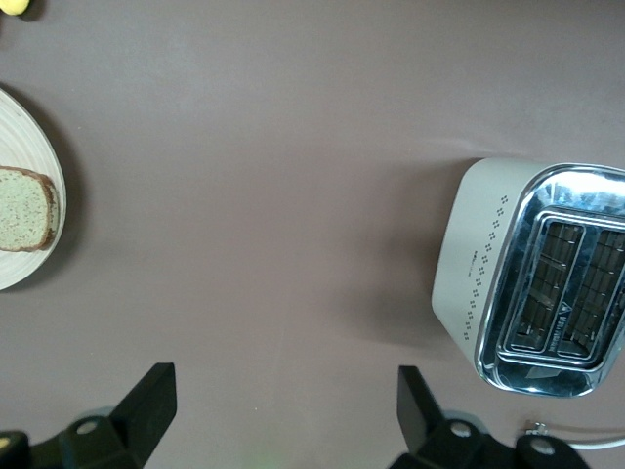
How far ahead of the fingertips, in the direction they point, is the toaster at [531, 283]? About 24.6 centimetres.
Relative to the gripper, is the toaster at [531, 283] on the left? No.
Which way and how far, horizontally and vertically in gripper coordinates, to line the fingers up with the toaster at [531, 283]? Right by 25.2 centimetres, down by 2.2 centimetres.
